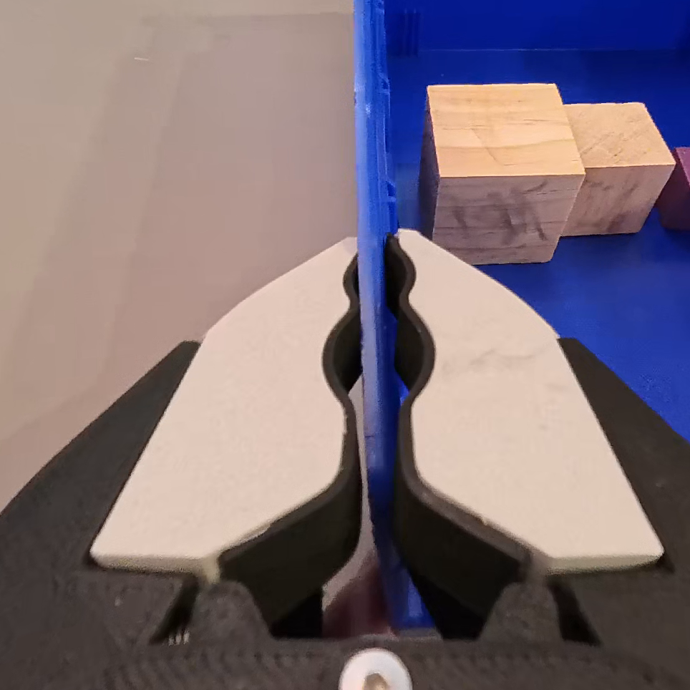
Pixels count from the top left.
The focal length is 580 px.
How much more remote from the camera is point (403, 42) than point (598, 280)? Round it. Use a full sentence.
From the camera, point (403, 42) is more distant than point (598, 280) by 0.06 meters.
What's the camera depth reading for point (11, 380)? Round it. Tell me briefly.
The camera's distance to point (11, 380) comes out to 0.22 meters.
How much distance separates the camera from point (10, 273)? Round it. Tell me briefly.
Point (10, 273) is at a depth of 0.24 meters.
